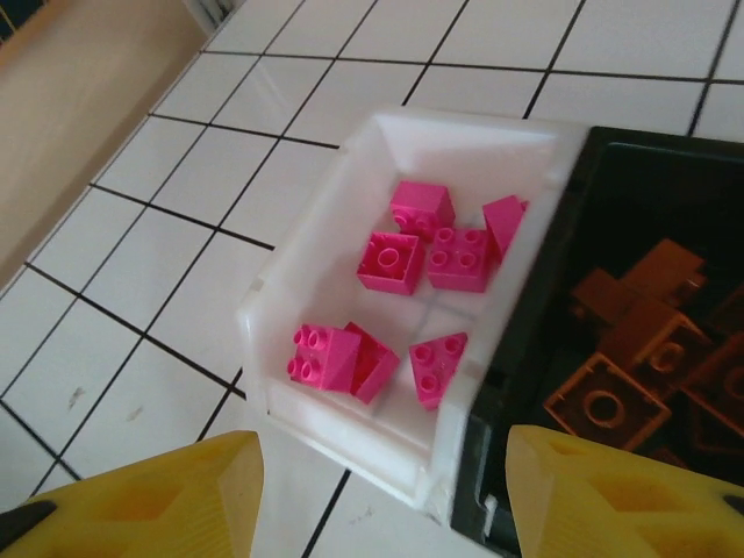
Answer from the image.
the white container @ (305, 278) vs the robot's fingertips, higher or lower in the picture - higher
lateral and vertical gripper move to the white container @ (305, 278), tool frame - left: 3.8 cm and down: 3.5 cm
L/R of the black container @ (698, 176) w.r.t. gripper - right
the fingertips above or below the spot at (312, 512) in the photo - above
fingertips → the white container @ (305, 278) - 16.2 cm
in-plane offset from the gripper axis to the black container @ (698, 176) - right: 13.2 cm and up: 2.9 cm
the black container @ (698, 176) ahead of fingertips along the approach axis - 12.0 cm
